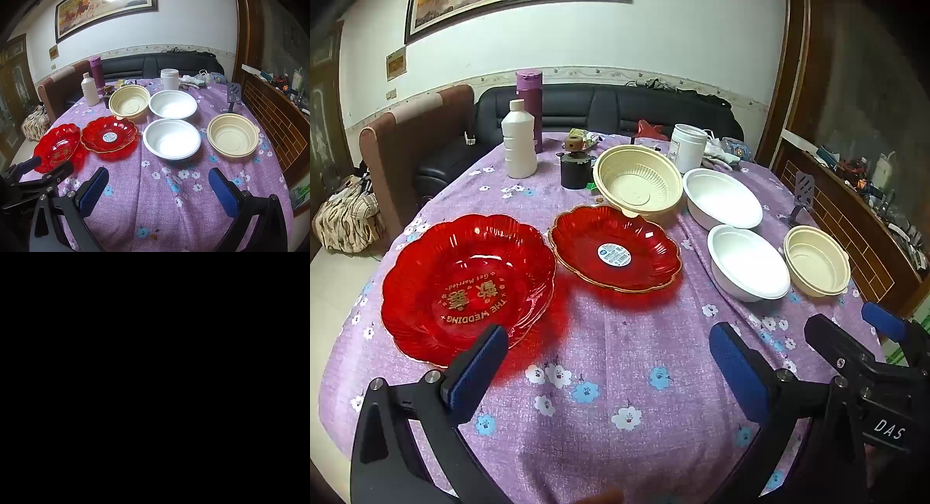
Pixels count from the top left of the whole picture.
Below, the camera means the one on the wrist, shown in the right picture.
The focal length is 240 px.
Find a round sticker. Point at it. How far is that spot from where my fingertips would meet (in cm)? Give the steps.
Where the fingertips would meet: at (608, 316), depth ~ 13.1 cm
Round sticker: at (616, 252), depth ~ 30.6 cm
Forward = object depth - fingertip depth = 30.6 - 13.1 = 17.5 cm
Right of the fingertips ~ 1.0 cm
Down from the fingertips ~ -3.6 cm
Total distance = sqrt(forward**2 + right**2 + down**2) = sqrt(17.5**2 + 1.0**2 + (-3.6)**2) = 17.9 cm
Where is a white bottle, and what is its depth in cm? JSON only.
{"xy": [519, 139], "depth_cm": 39.0}
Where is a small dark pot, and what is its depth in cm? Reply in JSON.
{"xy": [577, 170], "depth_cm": 39.8}
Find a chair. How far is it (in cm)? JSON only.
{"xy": [414, 154], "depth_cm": 91.7}
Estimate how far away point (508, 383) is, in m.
0.173
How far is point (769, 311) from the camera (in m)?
0.257
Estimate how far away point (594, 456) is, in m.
0.140
